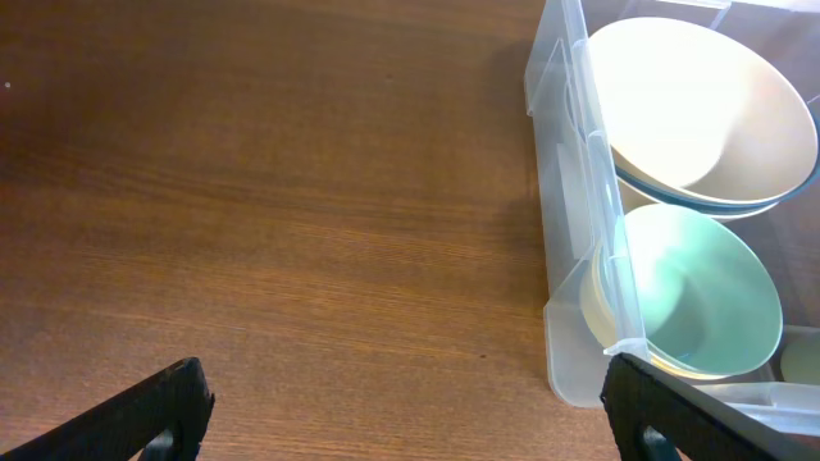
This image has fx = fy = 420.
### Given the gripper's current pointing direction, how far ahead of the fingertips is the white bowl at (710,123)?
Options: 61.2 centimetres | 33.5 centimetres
33.5 centimetres

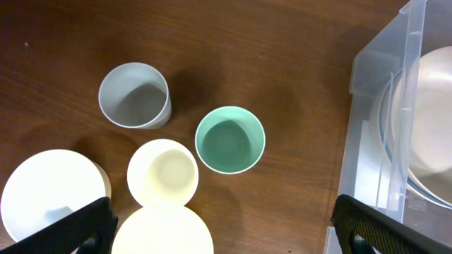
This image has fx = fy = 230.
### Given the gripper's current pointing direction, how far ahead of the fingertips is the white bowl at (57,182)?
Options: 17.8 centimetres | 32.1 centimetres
17.8 centimetres

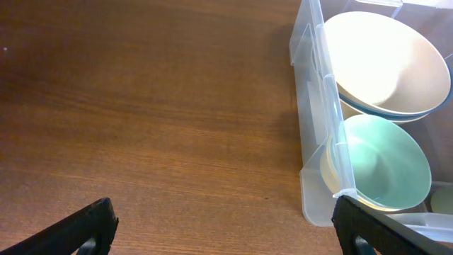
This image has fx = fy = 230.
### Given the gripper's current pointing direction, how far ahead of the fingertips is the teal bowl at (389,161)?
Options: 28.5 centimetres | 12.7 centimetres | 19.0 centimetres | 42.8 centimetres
19.0 centimetres

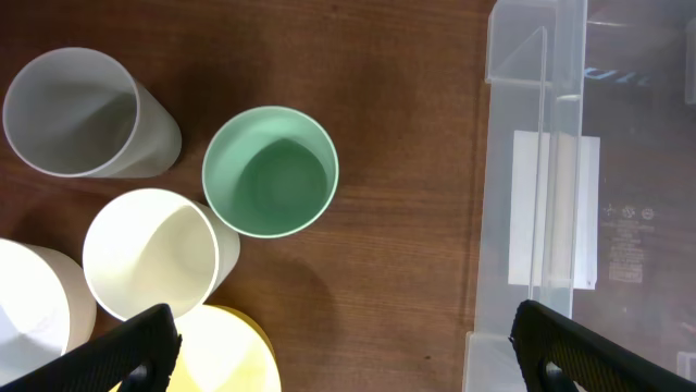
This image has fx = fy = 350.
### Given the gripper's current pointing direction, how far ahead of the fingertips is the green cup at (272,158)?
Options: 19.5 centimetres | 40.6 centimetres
19.5 centimetres

